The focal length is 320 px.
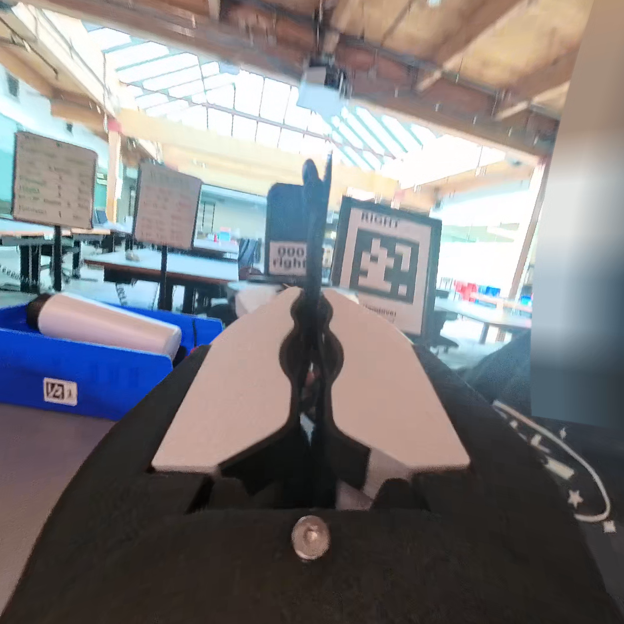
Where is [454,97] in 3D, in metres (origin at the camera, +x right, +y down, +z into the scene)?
(1.859, -2.787, 4.211)

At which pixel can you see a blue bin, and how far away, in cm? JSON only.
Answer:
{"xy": [13, 364], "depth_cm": 39.2}

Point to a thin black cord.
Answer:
(314,222)

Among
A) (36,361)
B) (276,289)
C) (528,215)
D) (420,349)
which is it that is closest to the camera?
(420,349)

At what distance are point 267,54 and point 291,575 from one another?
4752 mm

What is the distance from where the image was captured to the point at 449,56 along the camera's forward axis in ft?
11.40

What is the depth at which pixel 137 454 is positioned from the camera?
65mm

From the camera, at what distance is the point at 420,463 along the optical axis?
6.3 centimetres

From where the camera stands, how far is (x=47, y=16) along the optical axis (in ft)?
14.29

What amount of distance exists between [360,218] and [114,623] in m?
0.75

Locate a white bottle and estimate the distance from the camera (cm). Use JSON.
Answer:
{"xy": [104, 322], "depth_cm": 48.6}

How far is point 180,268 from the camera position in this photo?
6.117 feet

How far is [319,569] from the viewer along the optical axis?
4.6 centimetres

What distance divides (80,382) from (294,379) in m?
0.41

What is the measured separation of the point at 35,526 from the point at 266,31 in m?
4.79

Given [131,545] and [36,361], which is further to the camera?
[36,361]

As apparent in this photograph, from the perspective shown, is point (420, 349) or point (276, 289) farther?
point (276, 289)

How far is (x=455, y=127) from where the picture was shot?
4399mm

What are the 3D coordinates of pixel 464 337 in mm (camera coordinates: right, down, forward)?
(2120, 361, 4443)

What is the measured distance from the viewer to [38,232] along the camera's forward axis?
123.09 inches
